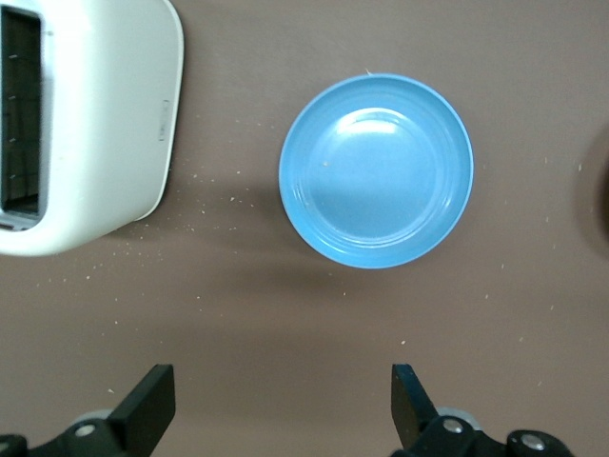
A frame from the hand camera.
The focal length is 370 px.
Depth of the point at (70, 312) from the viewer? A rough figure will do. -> approximately 44 cm
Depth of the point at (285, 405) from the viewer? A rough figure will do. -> approximately 48 cm
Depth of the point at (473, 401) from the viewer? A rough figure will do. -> approximately 48 cm
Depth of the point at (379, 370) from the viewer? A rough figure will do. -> approximately 47 cm
